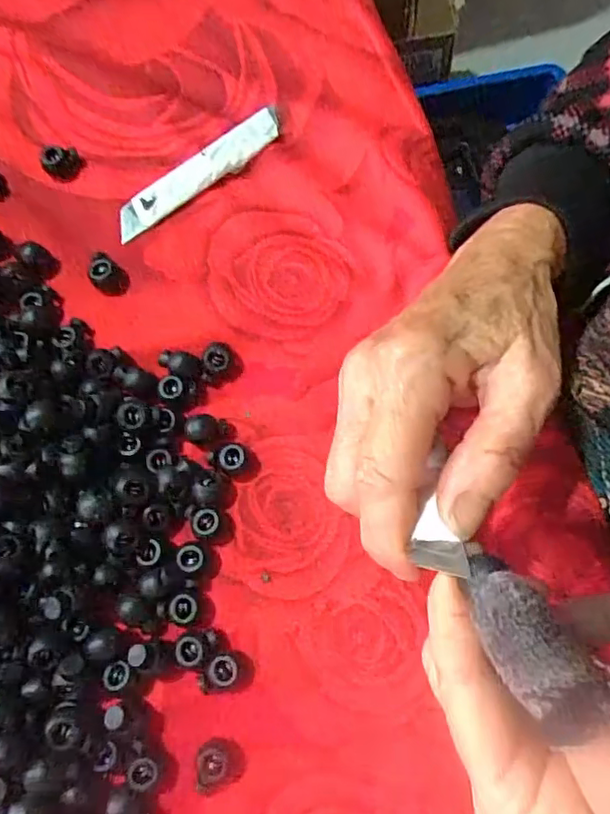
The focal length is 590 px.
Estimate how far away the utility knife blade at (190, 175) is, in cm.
30.7
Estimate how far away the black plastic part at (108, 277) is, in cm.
29.1
